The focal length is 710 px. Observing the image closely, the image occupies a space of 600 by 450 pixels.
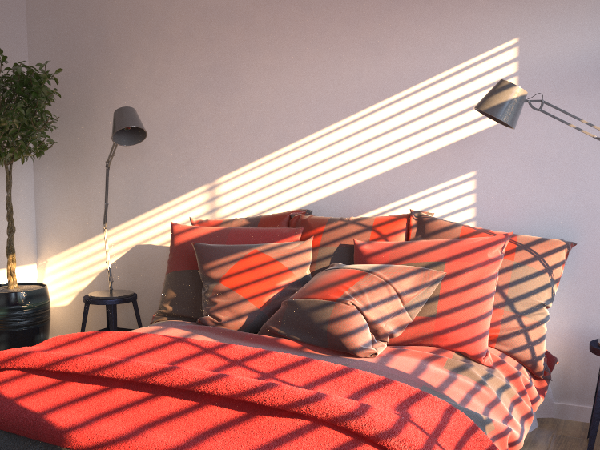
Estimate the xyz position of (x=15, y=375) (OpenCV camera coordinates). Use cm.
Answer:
(-96, 51, 235)

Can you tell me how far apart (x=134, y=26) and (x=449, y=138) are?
216cm

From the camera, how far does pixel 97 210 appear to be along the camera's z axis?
4742 mm

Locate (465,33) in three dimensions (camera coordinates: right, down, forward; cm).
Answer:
(83, -96, 364)

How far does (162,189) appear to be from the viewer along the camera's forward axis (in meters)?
4.50

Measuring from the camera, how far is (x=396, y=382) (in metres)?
2.22

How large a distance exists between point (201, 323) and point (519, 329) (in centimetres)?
141

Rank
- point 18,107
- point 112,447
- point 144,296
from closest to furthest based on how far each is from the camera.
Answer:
1. point 112,447
2. point 18,107
3. point 144,296

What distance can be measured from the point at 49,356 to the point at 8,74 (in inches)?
106

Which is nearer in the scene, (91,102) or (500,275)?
(500,275)

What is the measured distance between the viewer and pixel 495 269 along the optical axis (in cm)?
308

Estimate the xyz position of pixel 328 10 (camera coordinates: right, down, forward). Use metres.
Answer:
(0.15, -1.18, 3.94)

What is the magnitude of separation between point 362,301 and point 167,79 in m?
2.24

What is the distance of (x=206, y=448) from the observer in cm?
185

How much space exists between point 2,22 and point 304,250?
109 inches

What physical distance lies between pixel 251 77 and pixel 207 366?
2.25 m

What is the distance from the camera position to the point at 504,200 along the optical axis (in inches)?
142

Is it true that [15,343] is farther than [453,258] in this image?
Yes

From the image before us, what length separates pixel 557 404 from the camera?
3562 mm

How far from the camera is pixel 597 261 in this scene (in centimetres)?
345

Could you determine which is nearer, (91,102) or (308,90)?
(308,90)

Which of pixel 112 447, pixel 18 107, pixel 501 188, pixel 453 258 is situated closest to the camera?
pixel 112 447

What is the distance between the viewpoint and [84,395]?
7.29 ft
